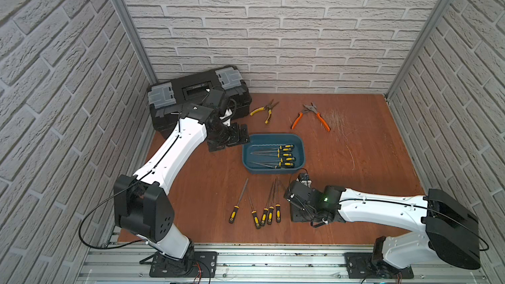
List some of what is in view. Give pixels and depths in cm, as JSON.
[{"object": "yellow handled pliers", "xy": [269, 106], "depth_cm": 117.3}, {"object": "aluminium base rail", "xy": [264, 273], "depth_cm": 75.0}, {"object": "orange handled pliers", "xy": [307, 109], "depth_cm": 116.3}, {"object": "leftmost flat file", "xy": [232, 217], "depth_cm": 83.8}]
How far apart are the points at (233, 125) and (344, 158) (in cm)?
52.0
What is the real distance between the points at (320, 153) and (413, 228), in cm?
55.7
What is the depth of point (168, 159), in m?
0.489
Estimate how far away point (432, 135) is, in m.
0.963
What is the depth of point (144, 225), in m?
0.452
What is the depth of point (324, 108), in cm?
117.7
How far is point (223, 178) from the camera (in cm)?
94.4
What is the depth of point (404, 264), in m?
0.604
